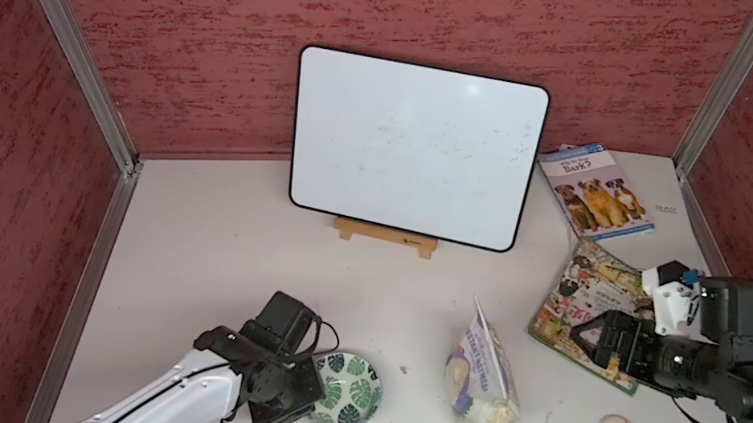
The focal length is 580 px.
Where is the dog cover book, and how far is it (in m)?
(599, 203), 1.131 m
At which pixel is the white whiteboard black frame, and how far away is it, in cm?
(441, 158), 97.5 cm
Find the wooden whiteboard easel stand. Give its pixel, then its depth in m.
(427, 248), 1.051 m
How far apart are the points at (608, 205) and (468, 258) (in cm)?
30.1
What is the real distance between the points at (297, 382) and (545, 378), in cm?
41.4
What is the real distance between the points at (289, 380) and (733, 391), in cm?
48.3
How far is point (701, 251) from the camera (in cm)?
109.8
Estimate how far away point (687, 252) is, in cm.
109.7
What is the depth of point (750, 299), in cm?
55.1
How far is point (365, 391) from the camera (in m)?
0.876
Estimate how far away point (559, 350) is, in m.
0.952
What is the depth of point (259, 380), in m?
0.620
